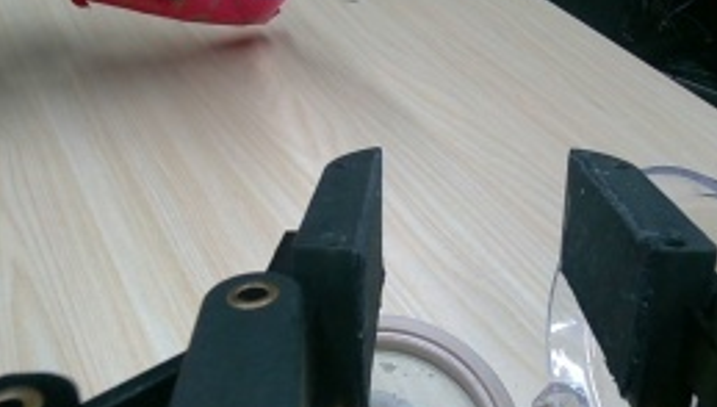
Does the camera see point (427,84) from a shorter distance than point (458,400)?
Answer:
no
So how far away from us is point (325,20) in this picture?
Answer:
Point (325,20) sits about 52.8 cm away.
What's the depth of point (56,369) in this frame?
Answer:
About 27.5 cm.
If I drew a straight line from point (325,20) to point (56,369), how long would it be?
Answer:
Just about 35.7 cm.
